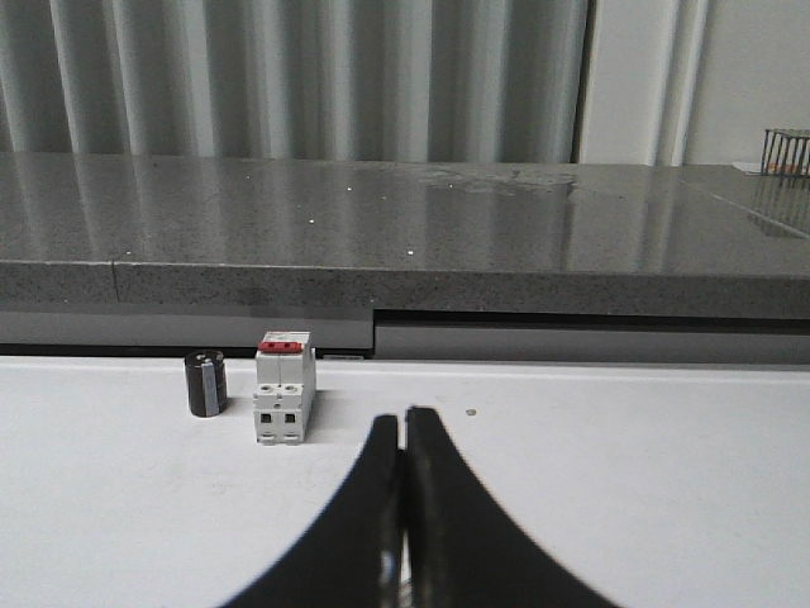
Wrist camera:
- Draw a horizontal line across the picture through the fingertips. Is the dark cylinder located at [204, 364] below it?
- no
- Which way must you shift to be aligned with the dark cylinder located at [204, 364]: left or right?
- left
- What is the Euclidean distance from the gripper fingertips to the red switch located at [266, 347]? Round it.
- around 34 centimeters
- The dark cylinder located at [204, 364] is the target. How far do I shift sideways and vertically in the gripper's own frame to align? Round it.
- 15 centimeters to the left and 15 centimeters down
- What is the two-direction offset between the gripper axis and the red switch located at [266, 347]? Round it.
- 10 centimeters to the left and 12 centimeters down
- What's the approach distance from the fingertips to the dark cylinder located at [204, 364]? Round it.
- around 33 centimeters
